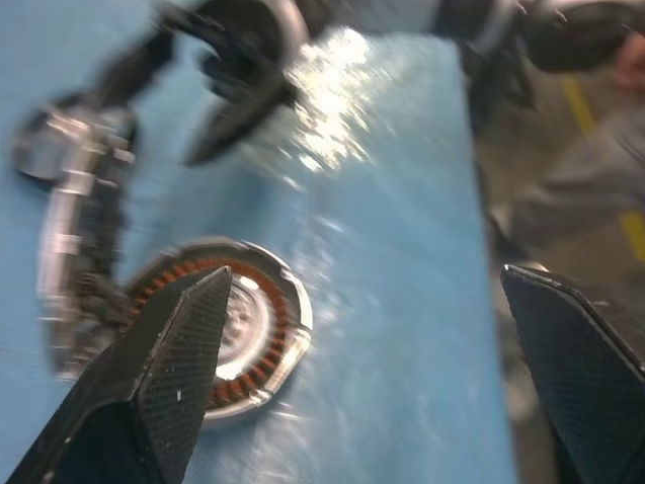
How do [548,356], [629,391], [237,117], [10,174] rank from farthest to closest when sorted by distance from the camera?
[10,174]
[237,117]
[548,356]
[629,391]

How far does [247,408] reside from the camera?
6.99 inches

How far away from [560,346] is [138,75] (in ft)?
0.764

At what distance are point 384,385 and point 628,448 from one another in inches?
6.79

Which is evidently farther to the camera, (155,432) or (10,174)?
(10,174)

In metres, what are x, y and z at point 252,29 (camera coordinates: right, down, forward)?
(-0.038, -0.115, 0.214)

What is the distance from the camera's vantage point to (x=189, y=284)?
0.276 ft

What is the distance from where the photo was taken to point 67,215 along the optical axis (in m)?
0.133

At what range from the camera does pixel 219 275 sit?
0.095 metres

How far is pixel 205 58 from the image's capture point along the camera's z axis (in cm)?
23.1

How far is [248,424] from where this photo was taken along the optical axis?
0.661 feet

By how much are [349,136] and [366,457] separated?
255mm

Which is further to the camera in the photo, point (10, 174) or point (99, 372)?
point (10, 174)

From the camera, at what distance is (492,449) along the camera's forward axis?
213 mm

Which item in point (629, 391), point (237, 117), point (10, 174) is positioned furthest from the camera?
point (10, 174)

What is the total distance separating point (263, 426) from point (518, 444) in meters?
0.141

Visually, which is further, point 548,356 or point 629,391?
point 548,356

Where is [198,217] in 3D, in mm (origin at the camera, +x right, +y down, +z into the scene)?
(-85, -17, 276)

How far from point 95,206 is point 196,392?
0.097 m

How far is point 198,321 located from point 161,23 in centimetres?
20.0

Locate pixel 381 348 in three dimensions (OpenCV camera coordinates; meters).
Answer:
(0.036, 0.065, 0.239)

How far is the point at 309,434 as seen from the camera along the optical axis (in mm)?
203

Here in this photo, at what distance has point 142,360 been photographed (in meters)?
0.062
